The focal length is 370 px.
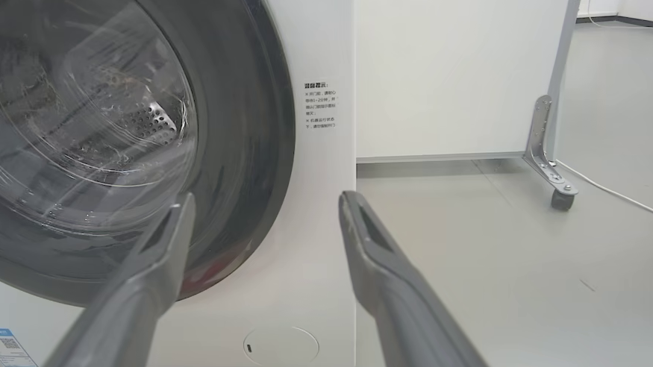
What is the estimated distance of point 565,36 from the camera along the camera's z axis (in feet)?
3.105

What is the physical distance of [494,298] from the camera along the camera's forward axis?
74.5 cm

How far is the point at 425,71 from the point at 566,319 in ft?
2.094

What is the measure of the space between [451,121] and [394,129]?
150 mm

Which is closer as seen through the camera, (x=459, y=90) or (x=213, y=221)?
(x=213, y=221)

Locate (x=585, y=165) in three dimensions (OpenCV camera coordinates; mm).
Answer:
(761, -51, 1181)

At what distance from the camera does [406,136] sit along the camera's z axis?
3.596ft

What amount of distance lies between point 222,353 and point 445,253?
549 millimetres

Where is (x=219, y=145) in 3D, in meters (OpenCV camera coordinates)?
(-0.109, -0.039, 0.363)

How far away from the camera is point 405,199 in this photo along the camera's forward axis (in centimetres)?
110.0

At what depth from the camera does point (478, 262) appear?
0.838 meters

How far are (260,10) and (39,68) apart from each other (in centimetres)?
27.4

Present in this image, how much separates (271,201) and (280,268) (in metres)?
0.117

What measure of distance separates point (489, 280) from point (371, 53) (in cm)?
61.0

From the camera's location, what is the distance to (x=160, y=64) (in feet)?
1.193

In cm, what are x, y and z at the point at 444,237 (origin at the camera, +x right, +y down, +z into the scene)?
(27.9, 13.1, 92.3)

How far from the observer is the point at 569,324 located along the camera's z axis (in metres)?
0.682

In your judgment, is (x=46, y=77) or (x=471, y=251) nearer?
(x=46, y=77)

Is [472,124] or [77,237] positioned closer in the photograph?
[77,237]

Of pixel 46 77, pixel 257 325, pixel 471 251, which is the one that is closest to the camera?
pixel 46 77

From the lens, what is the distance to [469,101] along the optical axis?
40.52 inches

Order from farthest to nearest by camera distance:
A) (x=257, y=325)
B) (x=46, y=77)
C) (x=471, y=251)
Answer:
(x=471, y=251) → (x=257, y=325) → (x=46, y=77)

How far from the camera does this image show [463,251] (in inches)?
34.37
